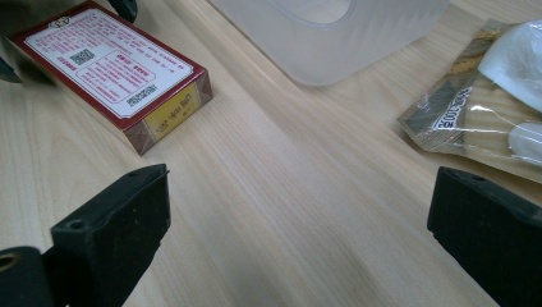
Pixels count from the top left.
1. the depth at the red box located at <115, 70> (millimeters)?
It's roughly 158 millimeters from the lens.
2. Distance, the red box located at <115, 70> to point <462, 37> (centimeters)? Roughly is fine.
roughly 25 centimeters
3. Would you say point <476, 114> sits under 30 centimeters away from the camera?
yes
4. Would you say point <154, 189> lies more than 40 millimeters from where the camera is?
yes
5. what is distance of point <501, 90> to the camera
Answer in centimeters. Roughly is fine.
It's about 15 centimeters away.
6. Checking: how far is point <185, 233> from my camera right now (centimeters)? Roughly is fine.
The depth is 13 centimeters.
